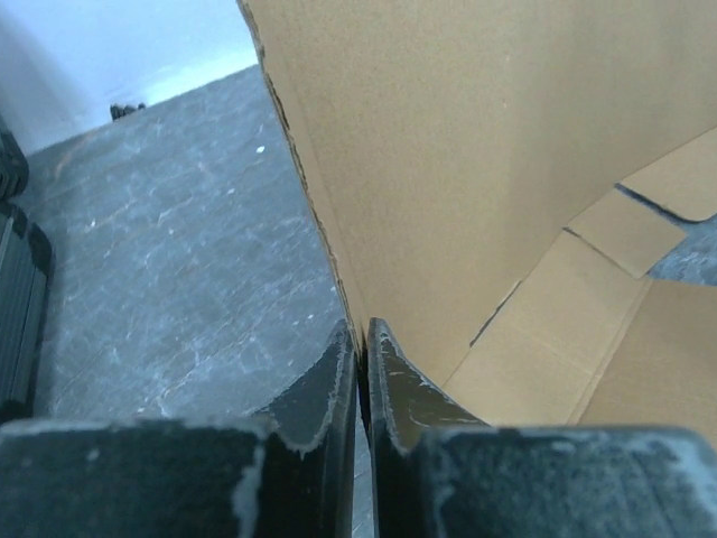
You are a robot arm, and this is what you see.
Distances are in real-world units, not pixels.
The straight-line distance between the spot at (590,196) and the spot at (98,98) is 19.8 inches.
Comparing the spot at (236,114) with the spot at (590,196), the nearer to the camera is the spot at (590,196).
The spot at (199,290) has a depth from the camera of 13.9 inches.
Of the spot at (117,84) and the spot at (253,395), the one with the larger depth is the spot at (117,84).
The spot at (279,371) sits 11.9 inches from the camera.
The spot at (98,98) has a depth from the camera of 20.7 inches.
